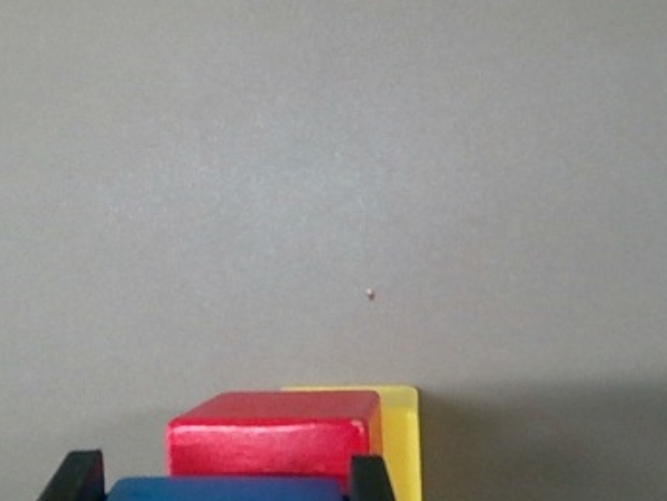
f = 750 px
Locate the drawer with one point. I don't see the drawer anywhere in the frame.
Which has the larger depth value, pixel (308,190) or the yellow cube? pixel (308,190)
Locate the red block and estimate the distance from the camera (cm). (273,443), 17.5 cm
